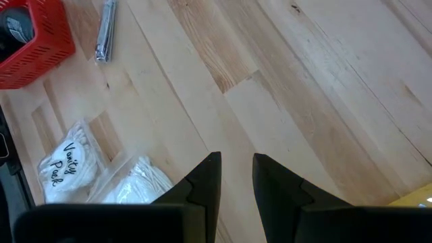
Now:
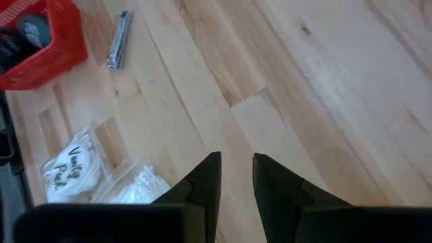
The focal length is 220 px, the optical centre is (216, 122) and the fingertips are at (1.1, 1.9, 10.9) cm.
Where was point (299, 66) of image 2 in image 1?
[290, 46]
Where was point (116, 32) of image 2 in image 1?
[102, 23]
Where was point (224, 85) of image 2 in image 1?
[215, 70]
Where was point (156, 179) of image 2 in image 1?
[153, 170]
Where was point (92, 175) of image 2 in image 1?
[89, 169]
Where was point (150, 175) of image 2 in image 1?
[146, 166]
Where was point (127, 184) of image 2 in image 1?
[124, 176]
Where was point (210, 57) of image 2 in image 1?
[199, 42]
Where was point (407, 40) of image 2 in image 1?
[402, 12]
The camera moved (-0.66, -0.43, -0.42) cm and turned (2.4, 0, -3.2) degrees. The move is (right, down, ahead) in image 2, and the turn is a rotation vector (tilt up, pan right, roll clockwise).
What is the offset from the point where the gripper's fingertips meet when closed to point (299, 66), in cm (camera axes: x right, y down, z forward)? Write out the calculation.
Same point in image 1: (290, 46)
Lens distortion: small
Corrected for the turn = (290, 46) rotated by (-2.4, 0, 3.2) degrees = (293, 60)
Shift in x = 293 − 299 = -6 px, too small to triangulate
Estimated depth ≈ 21.1 cm
Right of the camera = (x − centre x) × depth ÷ focal length = (299 − 216) × 21.1 ÷ 220 = 8.0 cm
Down from the camera = (y − centre y) × depth ÷ focal length = (66 − 122) × 21.1 ÷ 220 = -5.4 cm
From the fingertips = (right, down, depth) − fingertips = (8.0, -5.4, 21.1) − (1.1, 1.9, 10.9) = (6.9, -7.3, 10.2) cm
Is that point where the fingertips would close? no
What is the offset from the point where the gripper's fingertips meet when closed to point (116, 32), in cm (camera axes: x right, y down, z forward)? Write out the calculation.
Same point in image 1: (102, 23)
Lens distortion: small
Corrected for the turn = (102, 23) rotated by (-2.4, 0, 3.2) degrees = (109, 28)
Shift in x = 109 − 116 = -7 px, too small to triangulate
Estimated depth ≈ 28.1 cm
Right of the camera ≈ -12.8 cm
Down from the camera ≈ -11.7 cm
From the fingertips = (right, down, depth) − fingertips = (-12.8, -11.7, 28.1) − (1.1, 1.9, 10.9) = (-13.9, -13.6, 17.2) cm
Is that point where the fingertips would close? no
